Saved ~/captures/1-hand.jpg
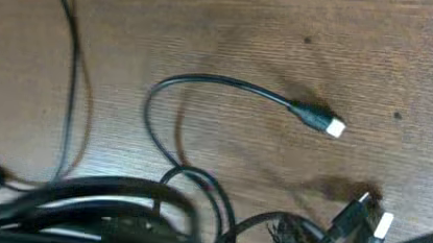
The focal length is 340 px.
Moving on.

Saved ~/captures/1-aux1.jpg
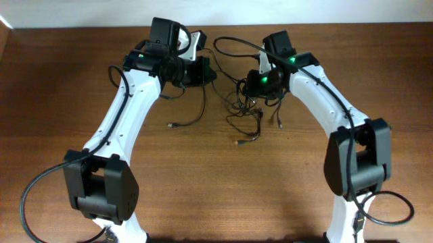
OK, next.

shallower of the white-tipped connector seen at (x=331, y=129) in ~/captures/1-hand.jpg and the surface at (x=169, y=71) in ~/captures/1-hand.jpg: the white-tipped connector seen at (x=331, y=129) in ~/captures/1-hand.jpg
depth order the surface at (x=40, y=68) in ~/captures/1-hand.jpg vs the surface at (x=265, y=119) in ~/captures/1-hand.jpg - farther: the surface at (x=40, y=68) in ~/captures/1-hand.jpg
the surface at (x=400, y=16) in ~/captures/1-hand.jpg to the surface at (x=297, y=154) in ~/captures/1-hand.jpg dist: 8 cm
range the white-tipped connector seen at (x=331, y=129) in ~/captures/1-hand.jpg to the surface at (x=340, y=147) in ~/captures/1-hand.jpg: 1 cm
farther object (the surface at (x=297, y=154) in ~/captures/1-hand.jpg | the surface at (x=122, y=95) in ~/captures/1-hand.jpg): the surface at (x=122, y=95) in ~/captures/1-hand.jpg
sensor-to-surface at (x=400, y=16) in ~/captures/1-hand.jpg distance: 14 cm
